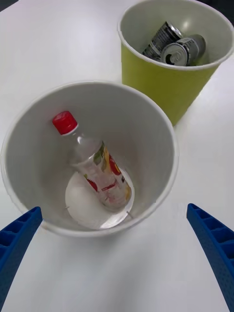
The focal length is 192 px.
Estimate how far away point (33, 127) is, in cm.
26.6
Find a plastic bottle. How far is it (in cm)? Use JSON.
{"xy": [95, 164], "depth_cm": 30.3}
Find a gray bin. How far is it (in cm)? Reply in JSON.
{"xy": [156, 126], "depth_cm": 26.1}
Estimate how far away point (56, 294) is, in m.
0.346
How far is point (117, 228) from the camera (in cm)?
18.7
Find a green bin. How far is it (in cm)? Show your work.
Location: (160, 84)
Edge pixels: (124, 12), (209, 79)
Apparent size = √((209 - 124)² + (79 - 12)²) = 108 px
True size ≈ 19.8 cm
Distance from the camera = focal length × true size / apparent size = 192 × 19.8 / 108 = 35.2 cm
